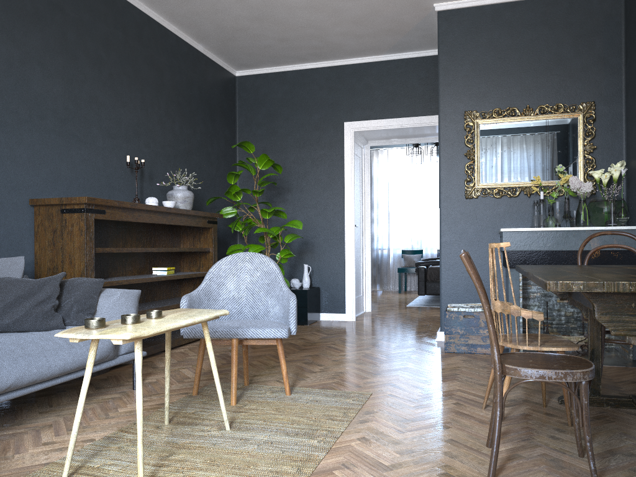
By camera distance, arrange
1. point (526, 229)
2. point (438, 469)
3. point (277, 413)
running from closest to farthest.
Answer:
point (438, 469) < point (277, 413) < point (526, 229)

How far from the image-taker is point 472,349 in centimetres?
428

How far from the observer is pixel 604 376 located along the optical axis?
138 inches

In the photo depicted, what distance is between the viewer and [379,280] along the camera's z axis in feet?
35.7

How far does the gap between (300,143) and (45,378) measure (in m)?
4.51

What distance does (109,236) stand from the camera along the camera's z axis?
4.35m

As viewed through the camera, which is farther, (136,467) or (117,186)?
(117,186)

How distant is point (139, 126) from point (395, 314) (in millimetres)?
3766

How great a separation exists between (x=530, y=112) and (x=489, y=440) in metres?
3.29

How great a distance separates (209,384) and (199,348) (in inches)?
14.6

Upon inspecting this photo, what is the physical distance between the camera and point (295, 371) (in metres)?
3.73

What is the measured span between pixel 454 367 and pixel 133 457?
233 cm

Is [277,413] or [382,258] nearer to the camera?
[277,413]

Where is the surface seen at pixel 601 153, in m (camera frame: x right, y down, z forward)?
(2.34, -0.78, 4.55)

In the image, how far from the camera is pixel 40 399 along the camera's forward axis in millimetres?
3075

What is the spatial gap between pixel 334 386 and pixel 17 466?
1734mm

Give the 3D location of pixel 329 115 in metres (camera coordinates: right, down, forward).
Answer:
(0.13, -1.53, 6.40)

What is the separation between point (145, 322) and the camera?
2149 millimetres

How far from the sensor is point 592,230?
4023 millimetres

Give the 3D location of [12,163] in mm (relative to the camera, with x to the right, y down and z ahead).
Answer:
(-1949, -538, 3515)

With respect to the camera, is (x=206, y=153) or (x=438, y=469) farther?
(x=206, y=153)

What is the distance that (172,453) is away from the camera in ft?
7.30

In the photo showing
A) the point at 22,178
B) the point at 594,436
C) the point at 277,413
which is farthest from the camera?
the point at 22,178
